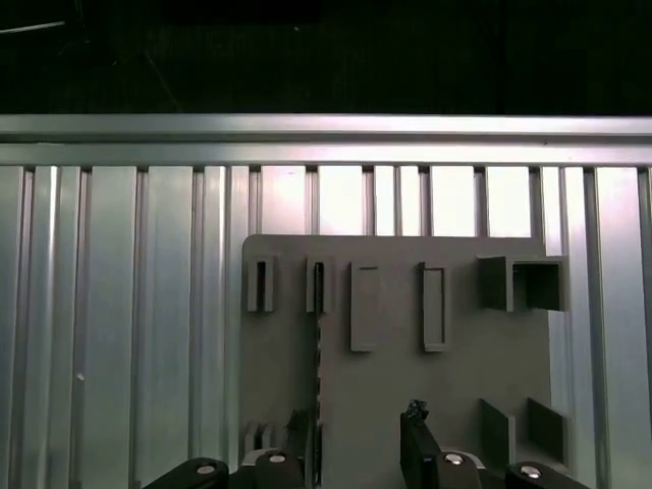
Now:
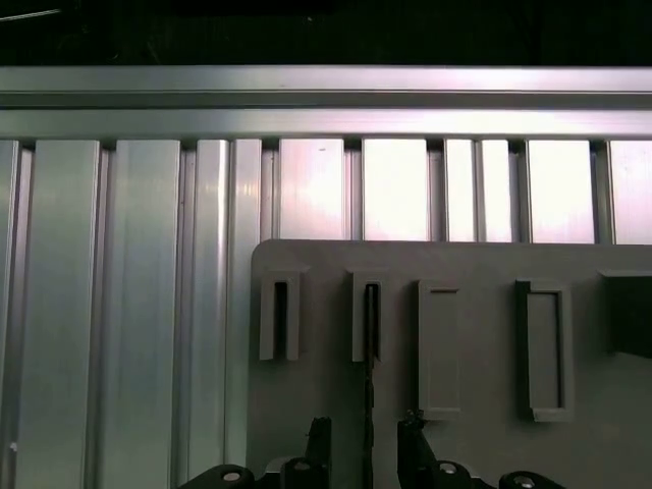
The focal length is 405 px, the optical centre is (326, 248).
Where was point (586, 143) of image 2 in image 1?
[471, 167]
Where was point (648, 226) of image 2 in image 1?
[511, 224]
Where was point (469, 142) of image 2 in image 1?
[391, 167]
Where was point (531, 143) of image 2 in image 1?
[433, 168]
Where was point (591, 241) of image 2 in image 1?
[471, 234]
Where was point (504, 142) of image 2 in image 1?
[415, 167]
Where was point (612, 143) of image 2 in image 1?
[488, 168]
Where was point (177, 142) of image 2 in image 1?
[191, 167]
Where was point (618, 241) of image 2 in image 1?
[490, 234]
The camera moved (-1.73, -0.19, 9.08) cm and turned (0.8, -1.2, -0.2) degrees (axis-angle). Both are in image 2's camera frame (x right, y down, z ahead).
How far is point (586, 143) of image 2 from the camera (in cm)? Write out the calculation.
Same point in image 1: (471, 167)
Lens distortion: small
Without the rotation = (471, 167) rotated by (-0.8, 1.2, 0.2) degrees = (481, 173)
Shift in x = 481 − 586 = -105 px
Pixels from centre = 481 − 326 = 155 px
Depth = (focal length × move right − pixels from centre × move ahead) / shift = (405 × (-1.73) − 155 × 9.08) / (-105) = (-700.65 − 1407.4) / (-105) = -2108.05 / (-105) = 20.1 cm
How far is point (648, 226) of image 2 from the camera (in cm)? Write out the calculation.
Same point in image 1: (511, 224)
Lens distortion: small
Without the rotation = (511, 224) rotated by (-0.8, 1.2, 0.2) degrees = (521, 230)
Shift in x = 521 − 648 = -127 px
Pixels from centre = 521 − 326 = 195 px
Depth = (focal length × move right − pixels from centre × move ahead) / shift = (405 × (-1.73) − 195 × 9.08) / (-127) = (-700.65 − 1770.6) / (-127) = -2471.25 / (-127) = 19.5 cm
